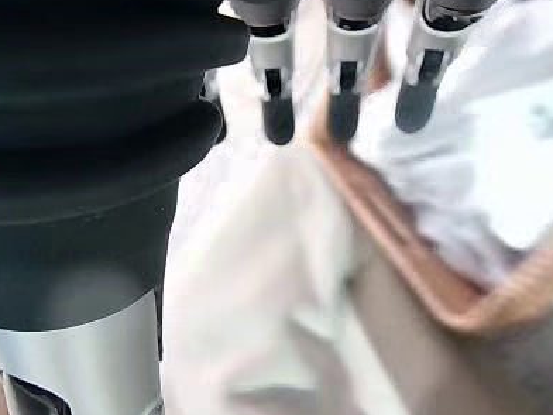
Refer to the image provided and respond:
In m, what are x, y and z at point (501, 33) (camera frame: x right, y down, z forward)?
(0.158, -0.121, 0.323)

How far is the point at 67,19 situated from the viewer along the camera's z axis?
0.046 m

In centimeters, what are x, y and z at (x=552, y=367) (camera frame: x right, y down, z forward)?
(31.0, 18.0, 48.2)

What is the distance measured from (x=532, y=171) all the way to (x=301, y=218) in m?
0.222

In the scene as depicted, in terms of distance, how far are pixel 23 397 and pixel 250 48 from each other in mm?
107

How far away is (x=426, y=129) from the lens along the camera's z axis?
14.74 inches

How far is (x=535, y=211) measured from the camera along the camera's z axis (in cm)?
33.1

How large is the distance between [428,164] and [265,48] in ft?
0.938

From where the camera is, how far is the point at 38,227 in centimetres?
5.1

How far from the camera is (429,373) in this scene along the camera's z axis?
0.377 meters

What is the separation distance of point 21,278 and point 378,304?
1.334 feet

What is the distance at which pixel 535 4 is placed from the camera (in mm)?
321

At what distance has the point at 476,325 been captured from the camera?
0.343m

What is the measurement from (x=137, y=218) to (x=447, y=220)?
0.389 meters

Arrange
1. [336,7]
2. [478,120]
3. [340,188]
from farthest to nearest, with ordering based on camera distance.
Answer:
[340,188] → [478,120] → [336,7]

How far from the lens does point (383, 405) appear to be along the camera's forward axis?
387 mm

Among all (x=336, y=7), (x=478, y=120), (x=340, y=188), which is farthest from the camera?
(x=340, y=188)

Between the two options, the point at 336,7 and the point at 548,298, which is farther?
the point at 548,298

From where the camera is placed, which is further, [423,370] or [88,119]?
[423,370]

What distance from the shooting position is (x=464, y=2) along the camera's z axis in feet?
0.413

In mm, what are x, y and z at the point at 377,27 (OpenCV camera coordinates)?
(32, -56, 145)

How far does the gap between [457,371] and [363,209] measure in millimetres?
171

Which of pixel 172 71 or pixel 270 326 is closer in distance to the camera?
pixel 172 71
